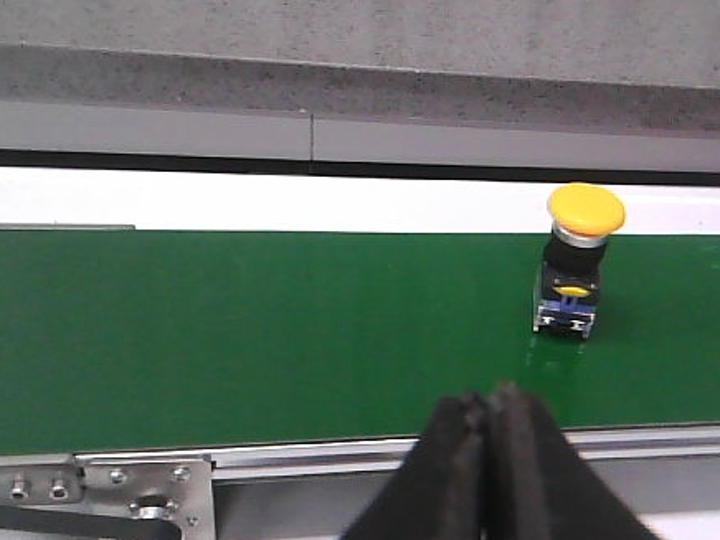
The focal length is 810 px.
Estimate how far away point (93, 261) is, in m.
0.42
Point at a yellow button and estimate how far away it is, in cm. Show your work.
Pixel: (585, 208)
Opposite edges: (550, 209), (625, 209)
Size in the image = 625 - 550 = 75 px
True size ≈ 3.5 cm
Depth = focal length * true size / size in the image = 810 * 3.5 / 75 = 37.8 cm
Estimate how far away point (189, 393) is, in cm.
36.5
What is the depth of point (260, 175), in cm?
62.3
